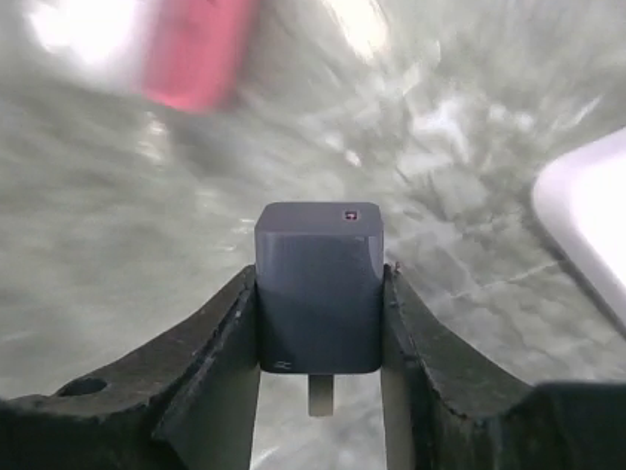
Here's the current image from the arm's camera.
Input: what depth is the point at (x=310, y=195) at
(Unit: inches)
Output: 9.0
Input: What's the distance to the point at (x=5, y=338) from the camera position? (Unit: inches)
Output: 9.9
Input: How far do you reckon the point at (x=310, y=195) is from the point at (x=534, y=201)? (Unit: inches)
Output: 3.3
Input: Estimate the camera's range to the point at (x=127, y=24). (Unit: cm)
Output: 13.5
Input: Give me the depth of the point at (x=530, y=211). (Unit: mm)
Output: 222
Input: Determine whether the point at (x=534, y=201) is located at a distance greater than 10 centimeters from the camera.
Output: yep
